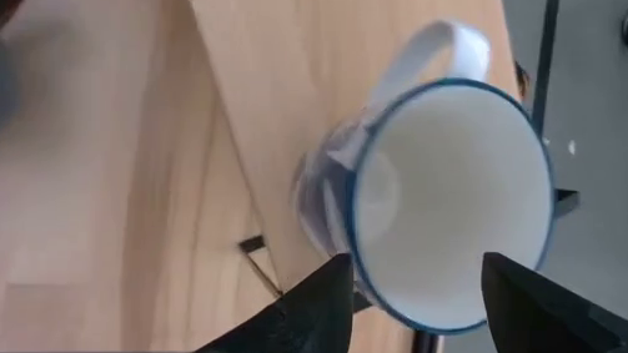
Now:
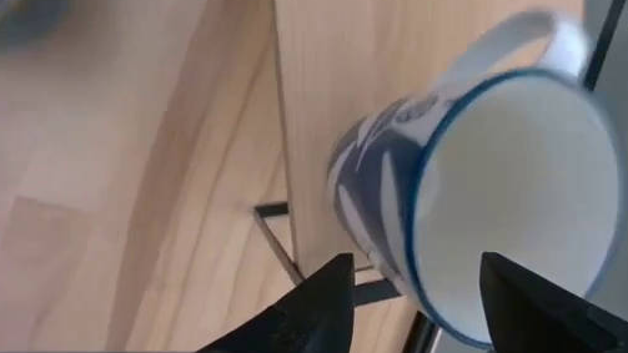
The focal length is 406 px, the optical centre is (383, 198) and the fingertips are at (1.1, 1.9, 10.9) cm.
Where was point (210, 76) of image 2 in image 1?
[169, 130]
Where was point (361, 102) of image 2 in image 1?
[311, 130]
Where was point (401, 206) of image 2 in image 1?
[346, 228]
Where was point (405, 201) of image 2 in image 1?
[346, 224]
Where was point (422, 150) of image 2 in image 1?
[353, 174]
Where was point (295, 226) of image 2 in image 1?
[273, 256]
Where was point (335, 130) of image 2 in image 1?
[292, 159]
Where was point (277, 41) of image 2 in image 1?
[219, 94]
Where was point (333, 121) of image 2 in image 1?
[289, 152]
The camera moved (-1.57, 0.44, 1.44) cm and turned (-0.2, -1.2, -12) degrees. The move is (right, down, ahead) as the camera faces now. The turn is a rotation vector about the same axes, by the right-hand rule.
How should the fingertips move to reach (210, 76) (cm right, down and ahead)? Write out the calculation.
Match in image 1: (169, 130)
Lens distortion: small
Without the rotation = (169, 130) rotated by (0.2, 1.2, 12) degrees = (198, 88)
Disparity in x = 198 − 210 = -12 px
Pixels from centre = 198 − 383 = -185 px
Depth = (focal length × move right − pixels from centre × move ahead) / disparity = (406 × (-1.57) − (-185) × 1.44) / (-12) = (-637.42 − (-266.4)) / (-12) = -371.02 / (-12) = 30.9 cm
Right of the camera ≈ -13.3 cm
Down from the camera ≈ -9.4 cm
Offset = (right, down, depth) − fingertips = (-13.3, -9.4, 30.9) − (1.1, 1.9, 10.9) = (-14.4, -11.3, 20.0) cm
Would the fingertips close on that exact spot? no
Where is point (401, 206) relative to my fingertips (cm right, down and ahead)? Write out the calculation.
Match in image 1: (346, 228)
Lens distortion: small
Without the rotation = (346, 228) rotated by (0.2, 1.2, 12) degrees = (349, 219)
Disparity in x = 349 − 401 = -52 px
Pixels from centre = 349 − 383 = -34 px
Depth = (focal length × move right − pixels from centre × move ahead) / disparity = (406 × (-1.57) − (-34) × 1.44) / (-52) = (-637.42 − (-48.96)) / (-52) = -588.46 / (-52) = 11.3 cm
Right of the camera = (x − centre x) × depth / focal length = (401 − 383) × 11.3 / 406 = 0.5 cm
Down from the camera = (y − centre y) × depth / focal length = (206 − 198) × 11.3 / 406 = 0.2 cm
Offset = (right, down, depth) − fingertips = (0.5, 0.2, 11.3) − (1.1, 1.9, 10.9) = (-0.6, -1.7, 0.4) cm
Would the fingertips close on that exact spot? maybe
